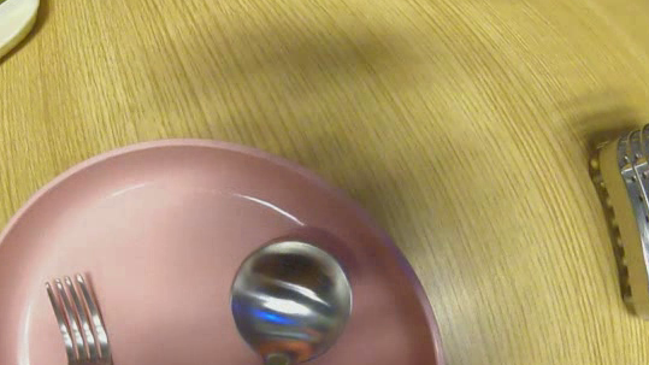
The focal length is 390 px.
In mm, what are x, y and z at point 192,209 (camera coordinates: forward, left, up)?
(159, 55, -12)

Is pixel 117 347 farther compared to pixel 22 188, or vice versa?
pixel 22 188

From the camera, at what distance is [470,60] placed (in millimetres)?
197

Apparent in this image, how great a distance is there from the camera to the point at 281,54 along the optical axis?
0.194 metres

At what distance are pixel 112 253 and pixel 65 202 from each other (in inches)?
1.37

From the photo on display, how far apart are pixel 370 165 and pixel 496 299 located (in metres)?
0.091

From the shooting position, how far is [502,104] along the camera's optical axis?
19.2cm

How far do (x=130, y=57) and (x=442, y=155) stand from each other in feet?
0.569

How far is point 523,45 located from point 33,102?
0.955 feet

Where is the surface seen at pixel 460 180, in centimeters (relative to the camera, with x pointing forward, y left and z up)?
(18.0, -6.4, 0.4)

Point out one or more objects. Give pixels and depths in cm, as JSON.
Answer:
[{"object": "shiny metal spoon", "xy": [284, 317], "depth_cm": 13.2}, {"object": "round pink plate", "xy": [146, 198], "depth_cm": 15.8}, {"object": "pale wooden bench", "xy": [434, 64], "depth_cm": 19.5}]

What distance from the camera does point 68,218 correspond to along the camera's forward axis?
151 millimetres

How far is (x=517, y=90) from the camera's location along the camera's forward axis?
194mm

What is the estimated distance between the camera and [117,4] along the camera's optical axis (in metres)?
0.207

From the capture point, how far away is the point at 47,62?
0.642 feet

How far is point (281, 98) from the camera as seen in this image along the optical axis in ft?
0.617

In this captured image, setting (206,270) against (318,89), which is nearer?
(206,270)

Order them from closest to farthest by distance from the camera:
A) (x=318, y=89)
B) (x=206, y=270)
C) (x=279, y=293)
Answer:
1. (x=279, y=293)
2. (x=206, y=270)
3. (x=318, y=89)
